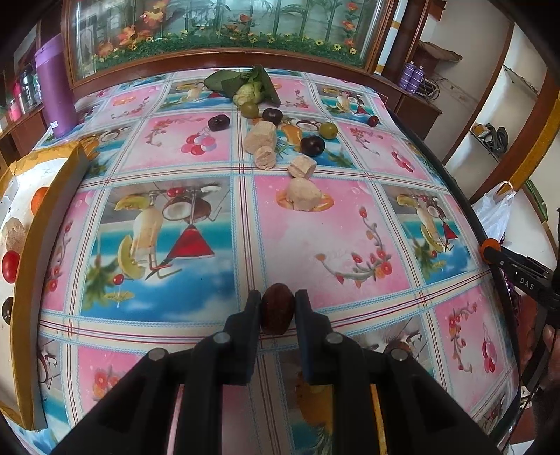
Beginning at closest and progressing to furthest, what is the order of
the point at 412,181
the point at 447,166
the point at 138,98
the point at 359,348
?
1. the point at 359,348
2. the point at 412,181
3. the point at 138,98
4. the point at 447,166

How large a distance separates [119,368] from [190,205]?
137 mm

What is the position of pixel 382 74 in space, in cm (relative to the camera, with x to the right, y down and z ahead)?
(73.1, -115.5, 102.0)

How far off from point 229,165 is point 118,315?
163mm

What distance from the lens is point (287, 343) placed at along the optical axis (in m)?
0.12

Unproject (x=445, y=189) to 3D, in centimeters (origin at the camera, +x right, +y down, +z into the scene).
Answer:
(27.6, -8.5, 26.5)

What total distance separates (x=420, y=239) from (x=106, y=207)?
31.2 cm

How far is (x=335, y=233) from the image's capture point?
0.17 meters

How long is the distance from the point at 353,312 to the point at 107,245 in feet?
0.64

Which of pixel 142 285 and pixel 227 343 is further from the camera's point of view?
pixel 142 285

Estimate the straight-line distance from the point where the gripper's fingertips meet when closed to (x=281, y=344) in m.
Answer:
0.03

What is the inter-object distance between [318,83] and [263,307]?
1.483 ft

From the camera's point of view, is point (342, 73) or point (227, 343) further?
point (342, 73)

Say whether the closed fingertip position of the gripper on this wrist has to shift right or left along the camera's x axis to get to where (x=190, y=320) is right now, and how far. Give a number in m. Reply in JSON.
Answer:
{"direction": "left", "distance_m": 0.054}

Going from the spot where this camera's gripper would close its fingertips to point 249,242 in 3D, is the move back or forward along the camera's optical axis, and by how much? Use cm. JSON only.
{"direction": "forward", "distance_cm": 2.6}

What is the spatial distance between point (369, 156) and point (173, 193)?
0.24 meters

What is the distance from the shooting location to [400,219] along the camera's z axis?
0.20 metres

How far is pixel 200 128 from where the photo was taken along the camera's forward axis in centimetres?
23.1

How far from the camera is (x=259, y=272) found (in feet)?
0.48

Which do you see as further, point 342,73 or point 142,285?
point 342,73

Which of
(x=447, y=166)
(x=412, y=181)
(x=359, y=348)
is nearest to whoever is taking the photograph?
(x=359, y=348)

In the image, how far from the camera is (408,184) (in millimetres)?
240

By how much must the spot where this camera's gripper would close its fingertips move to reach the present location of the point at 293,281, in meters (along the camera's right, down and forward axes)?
(0.012, -0.007, 0.015)

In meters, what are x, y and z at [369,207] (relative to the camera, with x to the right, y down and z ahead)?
(0.092, -0.033, 0.199)

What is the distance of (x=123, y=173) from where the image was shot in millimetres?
175

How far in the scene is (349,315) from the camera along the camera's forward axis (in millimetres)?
138

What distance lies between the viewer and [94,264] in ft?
0.40
